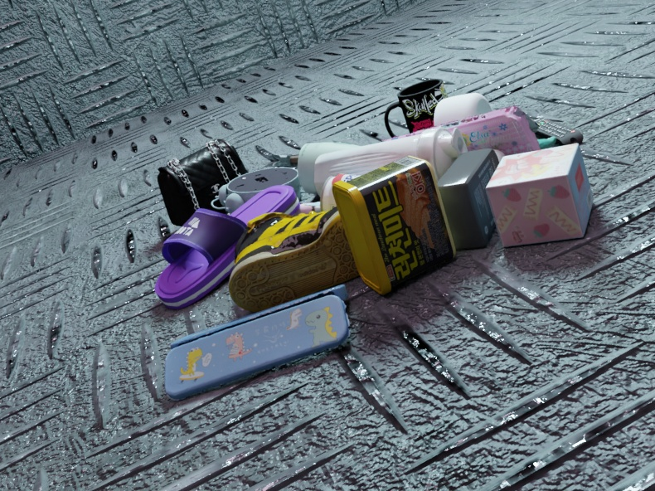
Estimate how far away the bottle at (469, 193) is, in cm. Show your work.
Opposite edges: (468, 151), (462, 250)
Physical size parallel to the image plane ~ 12.3 cm
Apparent size = sqrt((468 - 462)**2 + (250 - 151)**2) = 99 px
Focal length ~ 760 px
Depth = focal length * physical size / apparent size = 760 * 12.3 / 99 = 94.4 cm
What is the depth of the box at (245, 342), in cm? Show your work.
Opposite edges: (163, 375), (347, 314)
Physical size parallel to the image plane ~ 21.1 cm
Apparent size = sqrt((347 - 163)**2 + (375 - 314)**2) = 194 px
Depth = focal length * physical size / apparent size = 760 * 21.1 / 194 = 82.7 cm
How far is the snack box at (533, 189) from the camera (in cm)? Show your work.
Opposite edges: (491, 206), (591, 188)
Physical size parallel to the image plane ~ 11.6 cm
Apparent size = sqrt((591 - 491)**2 + (206 - 188)**2) = 102 px
Depth = focal length * physical size / apparent size = 760 * 11.6 / 102 = 86.4 cm
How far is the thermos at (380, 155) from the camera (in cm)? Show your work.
Opposite edges: (314, 182), (466, 146)
Physical size parallel to the image plane ~ 21.7 cm
Apparent size = sqrt((466 - 314)**2 + (182 - 146)**2) = 156 px
Depth = focal length * physical size / apparent size = 760 * 21.7 / 156 = 105.7 cm
